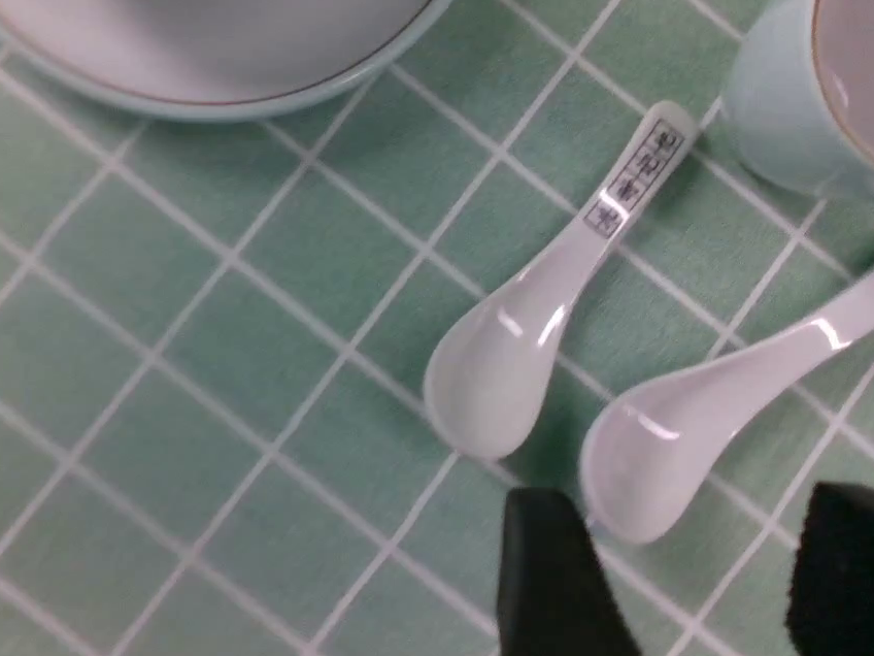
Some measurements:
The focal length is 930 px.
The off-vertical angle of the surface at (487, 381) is 70 deg.
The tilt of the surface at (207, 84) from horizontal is 15 deg.
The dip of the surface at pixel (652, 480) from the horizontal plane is 16 deg.
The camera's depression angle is 80 deg.
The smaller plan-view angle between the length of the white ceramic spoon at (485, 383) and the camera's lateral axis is 49 deg.
